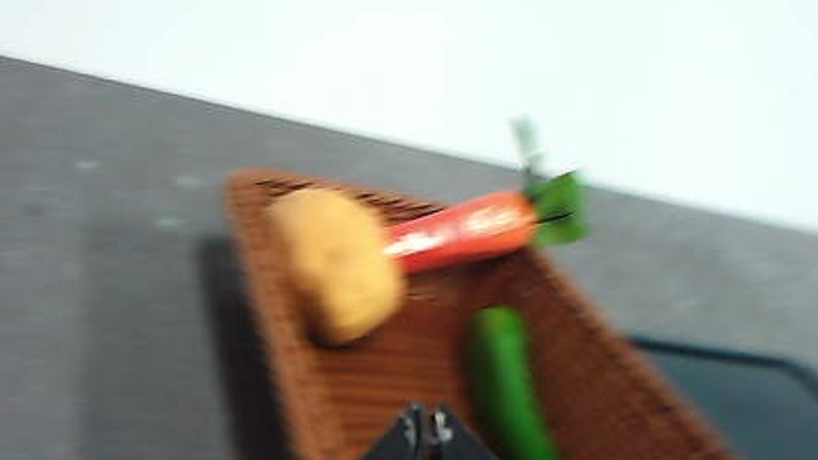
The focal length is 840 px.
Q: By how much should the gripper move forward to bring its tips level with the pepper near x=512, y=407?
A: Approximately 8.8 inches.
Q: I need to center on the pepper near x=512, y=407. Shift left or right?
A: Going by the photo, right.
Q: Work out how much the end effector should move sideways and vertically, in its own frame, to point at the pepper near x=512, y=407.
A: It's 1.5 inches right and 4.9 inches down in the gripper's frame.
